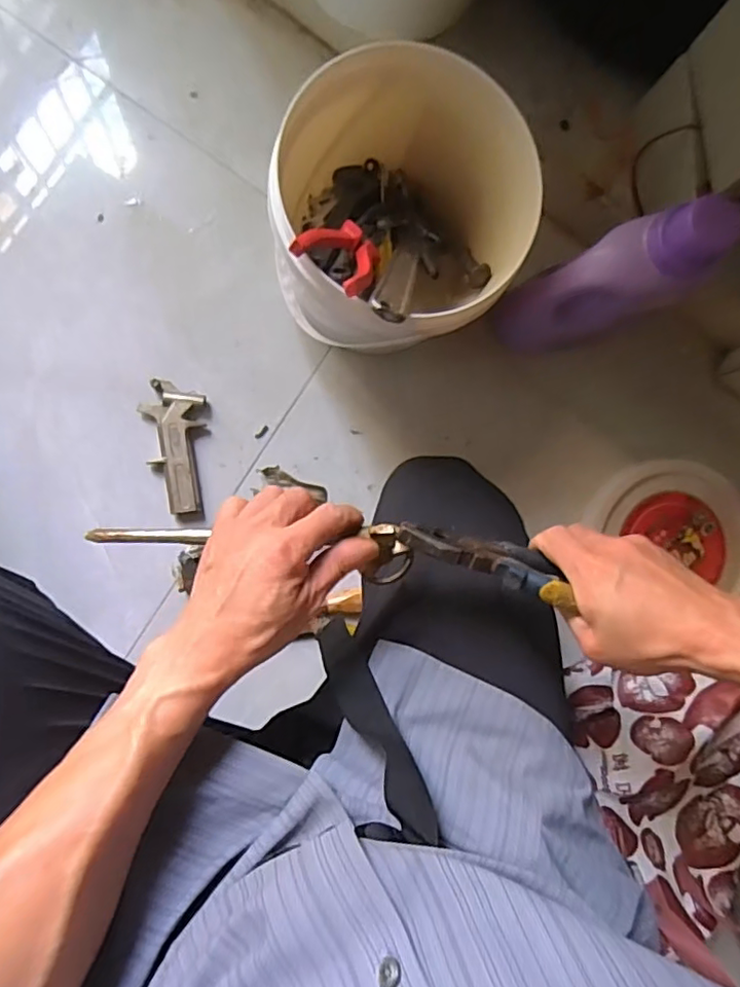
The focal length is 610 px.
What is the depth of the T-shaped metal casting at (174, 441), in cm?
66.1
